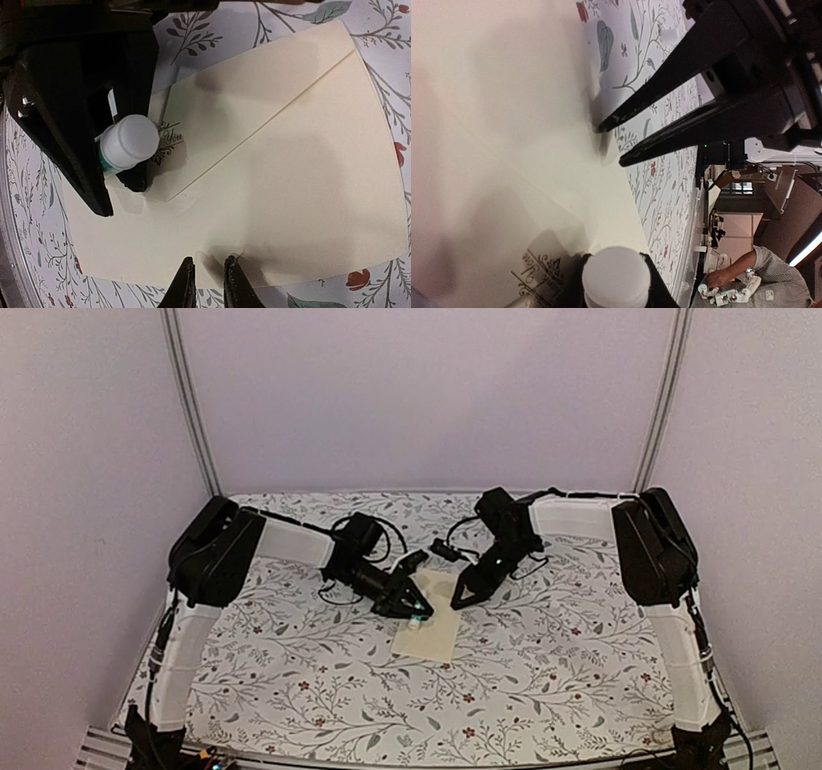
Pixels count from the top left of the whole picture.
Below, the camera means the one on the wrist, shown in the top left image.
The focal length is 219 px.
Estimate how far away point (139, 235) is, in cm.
12.0
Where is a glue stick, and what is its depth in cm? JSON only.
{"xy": [129, 143], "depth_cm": 7.3}
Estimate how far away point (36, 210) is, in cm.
19.2
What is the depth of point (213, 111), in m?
0.103
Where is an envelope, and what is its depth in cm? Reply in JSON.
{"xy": [307, 193], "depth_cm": 8.3}
